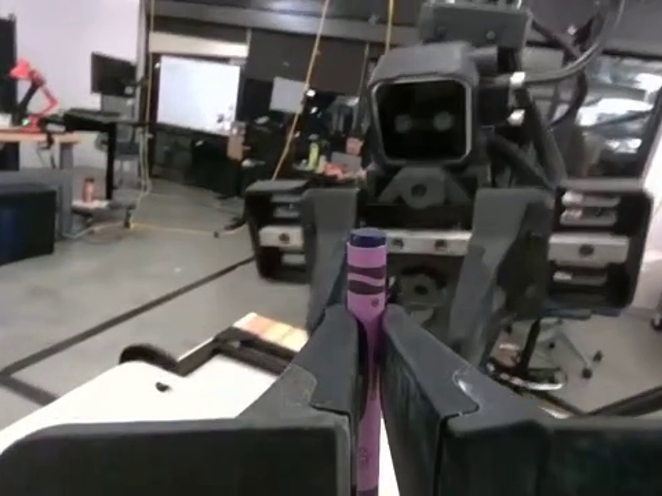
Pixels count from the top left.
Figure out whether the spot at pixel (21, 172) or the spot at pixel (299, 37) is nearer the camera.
the spot at pixel (21, 172)
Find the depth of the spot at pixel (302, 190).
roughly 0.8 feet
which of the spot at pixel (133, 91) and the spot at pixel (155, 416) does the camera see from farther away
the spot at pixel (133, 91)
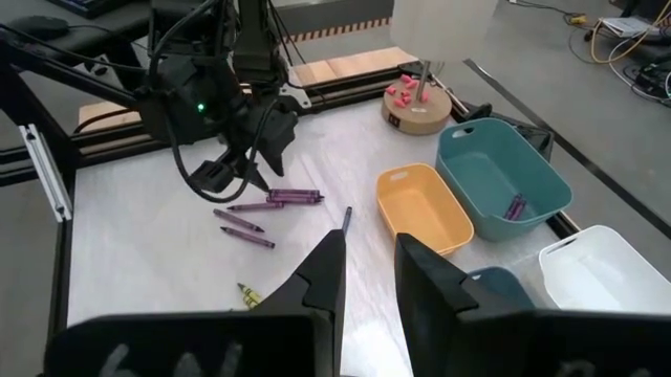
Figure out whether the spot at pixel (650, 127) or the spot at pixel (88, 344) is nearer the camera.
the spot at pixel (88, 344)
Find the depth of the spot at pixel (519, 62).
roughly 8.2 feet
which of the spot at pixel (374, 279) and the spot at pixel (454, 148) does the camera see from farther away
the spot at pixel (454, 148)
